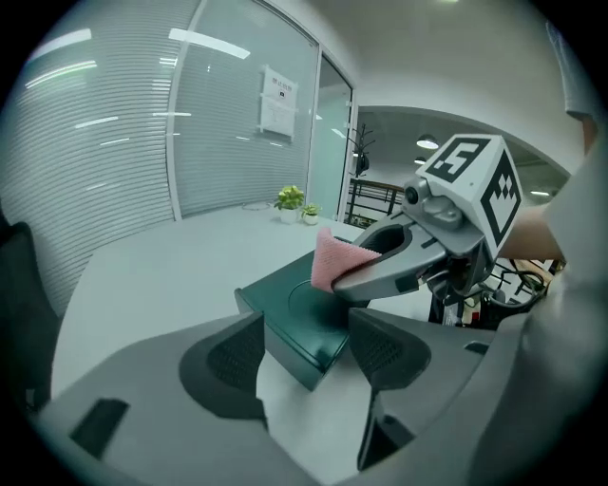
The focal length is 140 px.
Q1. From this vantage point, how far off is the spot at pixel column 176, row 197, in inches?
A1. approx. 21.2in

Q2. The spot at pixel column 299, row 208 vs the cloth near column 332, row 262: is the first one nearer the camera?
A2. no

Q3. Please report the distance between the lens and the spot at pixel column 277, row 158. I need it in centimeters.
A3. approx. 95.3cm

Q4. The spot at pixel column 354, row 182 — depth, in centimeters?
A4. approx. 204.5cm

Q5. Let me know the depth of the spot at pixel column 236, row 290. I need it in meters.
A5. approx. 0.161m

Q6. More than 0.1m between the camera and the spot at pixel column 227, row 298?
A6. yes

